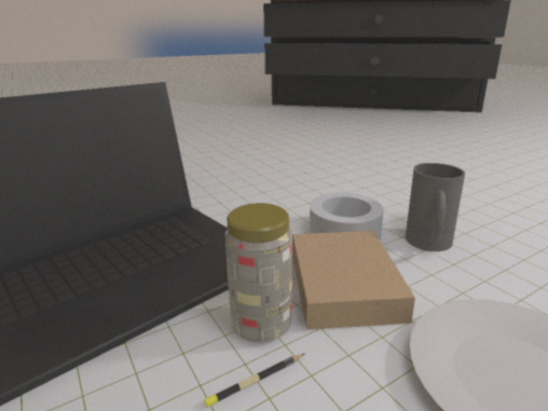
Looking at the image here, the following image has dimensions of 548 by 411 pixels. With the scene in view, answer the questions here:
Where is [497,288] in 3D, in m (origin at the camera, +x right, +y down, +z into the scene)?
(0.281, 0.104, 0.495)

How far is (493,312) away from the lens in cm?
43.5

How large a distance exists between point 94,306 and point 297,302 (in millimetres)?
231

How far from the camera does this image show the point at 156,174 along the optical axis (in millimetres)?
660

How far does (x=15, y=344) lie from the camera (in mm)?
409

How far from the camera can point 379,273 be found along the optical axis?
1.531ft

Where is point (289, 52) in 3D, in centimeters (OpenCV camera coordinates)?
(5.5, -54.1, 137.8)

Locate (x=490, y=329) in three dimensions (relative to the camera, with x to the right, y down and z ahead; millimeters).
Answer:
(230, 131, 421)

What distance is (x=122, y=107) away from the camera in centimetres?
61.3

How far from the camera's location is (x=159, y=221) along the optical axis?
65.3 cm

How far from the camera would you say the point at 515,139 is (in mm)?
1129

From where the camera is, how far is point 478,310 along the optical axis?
1.437 ft

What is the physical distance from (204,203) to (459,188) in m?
0.437

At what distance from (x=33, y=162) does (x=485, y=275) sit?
2.050 feet

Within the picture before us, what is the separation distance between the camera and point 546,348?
1.300 feet
